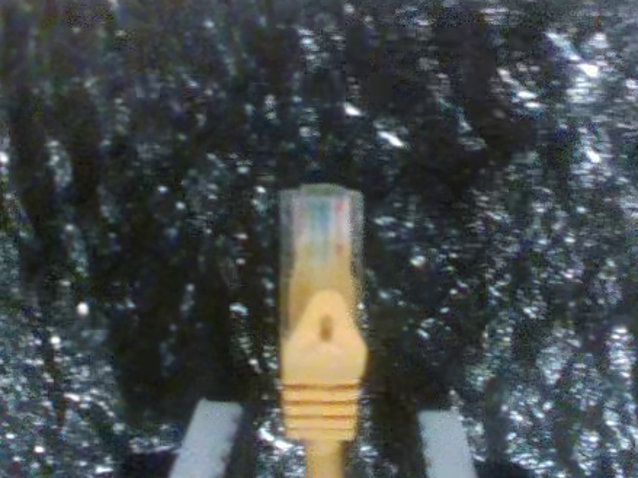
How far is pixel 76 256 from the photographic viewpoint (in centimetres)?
13.3

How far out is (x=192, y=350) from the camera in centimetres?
14.1

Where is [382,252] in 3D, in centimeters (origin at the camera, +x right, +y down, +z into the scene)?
(1.0, 0.2, 13.8)

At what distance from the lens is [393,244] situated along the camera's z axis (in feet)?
0.450

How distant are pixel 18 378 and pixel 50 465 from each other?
0.017 m

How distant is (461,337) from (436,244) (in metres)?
0.017

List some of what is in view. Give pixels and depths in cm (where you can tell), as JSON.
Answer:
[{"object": "black bubble mat", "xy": [584, 179], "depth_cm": 13.6}, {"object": "cable", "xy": [323, 368]}]

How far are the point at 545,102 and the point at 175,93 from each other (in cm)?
5.4

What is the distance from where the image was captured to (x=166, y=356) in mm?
141

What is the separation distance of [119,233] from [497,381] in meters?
0.066

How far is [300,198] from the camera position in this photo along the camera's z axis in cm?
12.9

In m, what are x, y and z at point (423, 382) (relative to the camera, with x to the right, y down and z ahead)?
(0.017, 0.024, 0.147)

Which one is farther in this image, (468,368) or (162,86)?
(468,368)

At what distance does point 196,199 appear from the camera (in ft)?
0.431

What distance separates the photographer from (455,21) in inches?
4.95

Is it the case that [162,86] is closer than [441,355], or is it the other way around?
[162,86]

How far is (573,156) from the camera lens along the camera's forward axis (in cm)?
13.5
